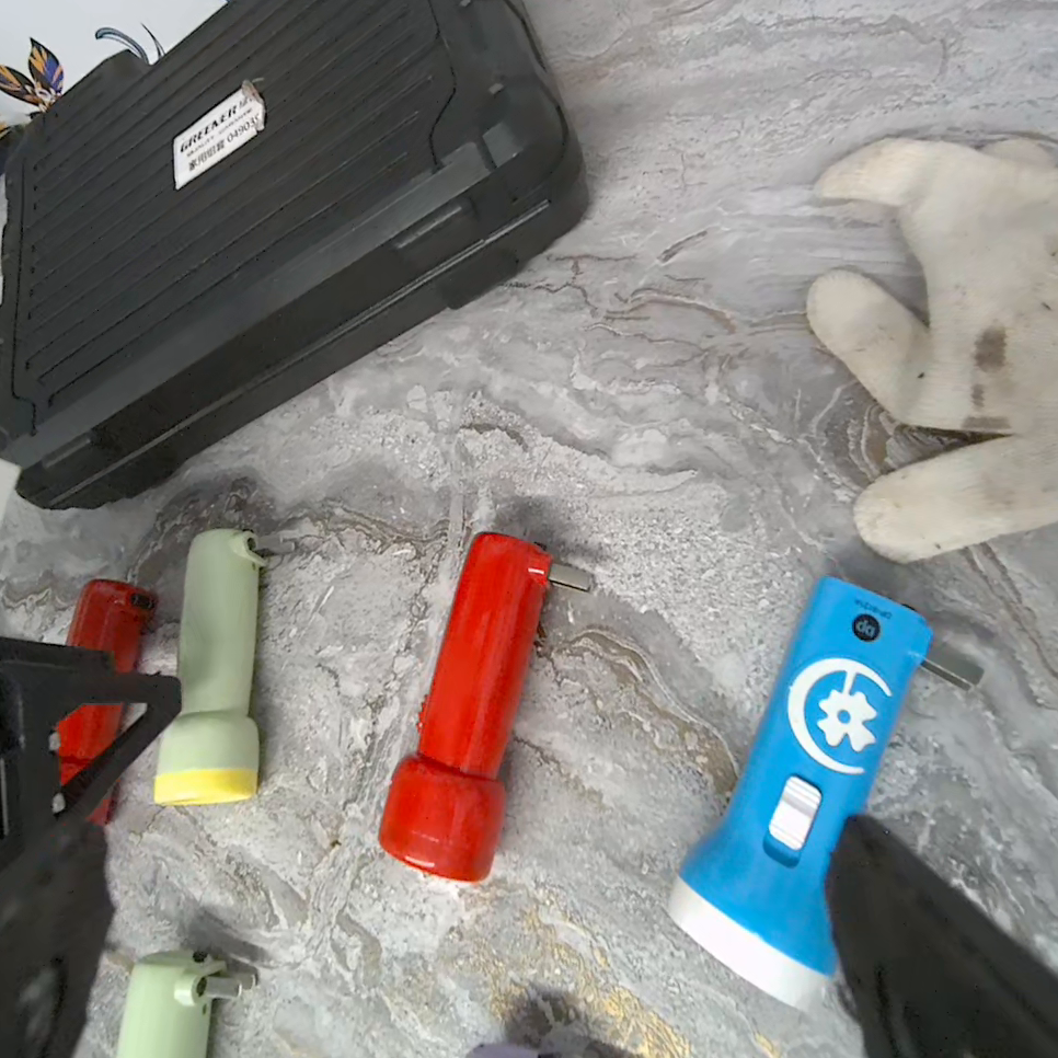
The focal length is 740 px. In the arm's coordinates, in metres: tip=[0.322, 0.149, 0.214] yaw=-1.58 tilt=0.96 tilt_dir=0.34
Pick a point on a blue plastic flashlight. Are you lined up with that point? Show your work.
Blue plastic flashlight: pixel (809, 769)
Where the gripper would land if it went straight down: (714, 823)
Gap right in the picture ≈ 0.031 m
Gap up in the picture ≈ 0.015 m
Picture right, in the arm's axes = (cos(yaw), sin(yaw)) = (cos(-1.58), sin(-1.58)) = (-0.009, -1.000)
Picture up, in the arm's axes = (-sin(yaw), cos(yaw)) = (1.000, -0.009)
Move = gap right × picture right + gap up × picture up = 0.031 × (-0.009, -1.000) + 0.015 × (1.000, -0.009) = (0.015, -0.031) m
New position = tip + move = (0.322, 0.149) + (0.015, -0.031) = (0.337, 0.118) m
Distance to move = √(0.015² + (-0.031)²) = 0.034 m
Lined up (within 0.02 m)? 0.034 ≥ 0.02, so no
